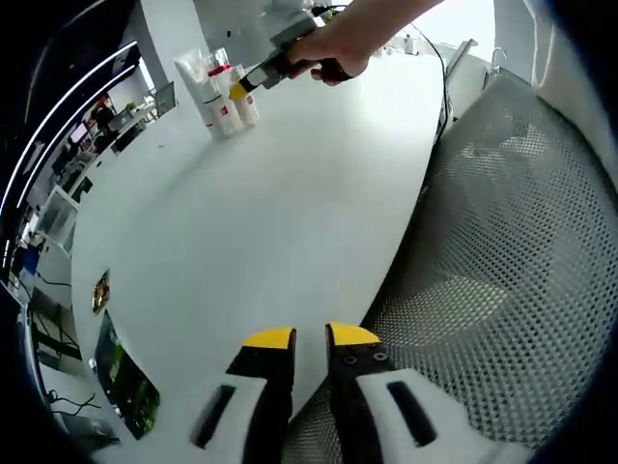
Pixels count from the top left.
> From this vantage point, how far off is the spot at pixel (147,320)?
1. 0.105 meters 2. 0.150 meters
2. 0.150 meters
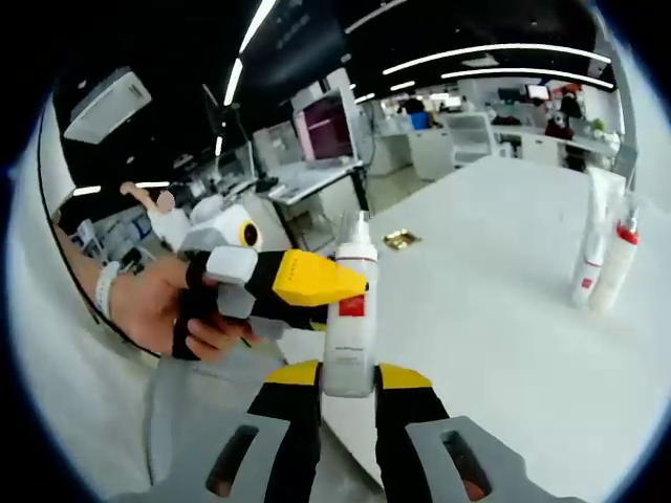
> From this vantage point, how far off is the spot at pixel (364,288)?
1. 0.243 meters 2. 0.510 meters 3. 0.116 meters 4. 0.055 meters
3. 0.116 meters
